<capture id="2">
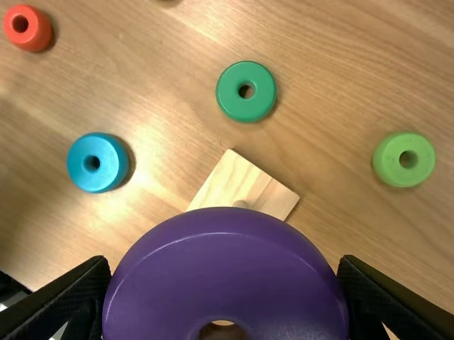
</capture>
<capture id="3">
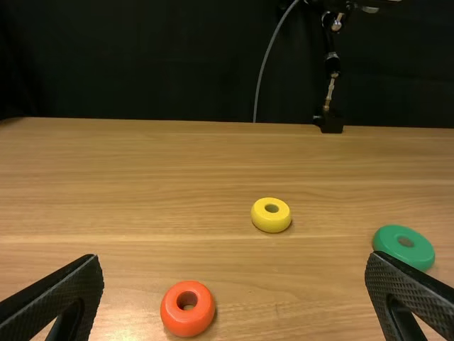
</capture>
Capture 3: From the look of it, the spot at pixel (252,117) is 72.4 centimeters from the camera.
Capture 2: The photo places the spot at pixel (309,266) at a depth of 7.6 centimeters.
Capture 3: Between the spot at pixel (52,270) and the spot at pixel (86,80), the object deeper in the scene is the spot at pixel (86,80).
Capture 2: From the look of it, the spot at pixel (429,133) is 26.7 centimeters from the camera.
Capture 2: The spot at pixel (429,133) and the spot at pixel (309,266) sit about 27.0 centimeters from each other.
